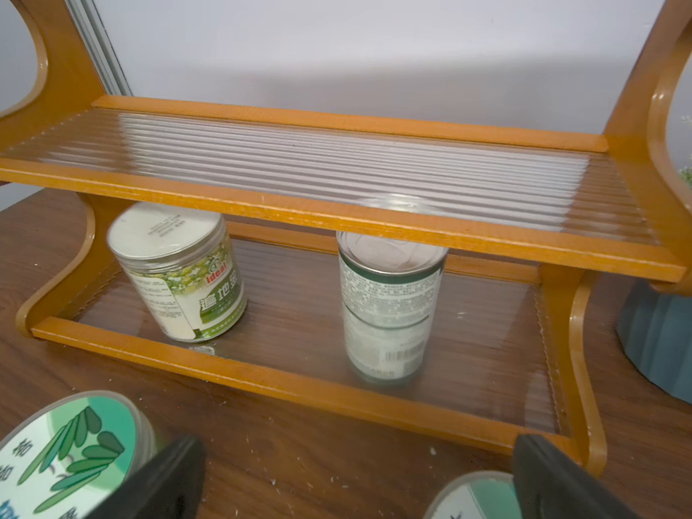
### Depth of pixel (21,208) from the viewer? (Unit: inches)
19.7 in

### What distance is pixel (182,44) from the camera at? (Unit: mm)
538 mm

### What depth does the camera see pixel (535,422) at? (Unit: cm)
26.7 cm

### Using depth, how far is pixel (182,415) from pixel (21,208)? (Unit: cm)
45.7 cm

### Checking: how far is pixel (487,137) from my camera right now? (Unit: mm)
273 mm

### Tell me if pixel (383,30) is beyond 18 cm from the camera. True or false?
True

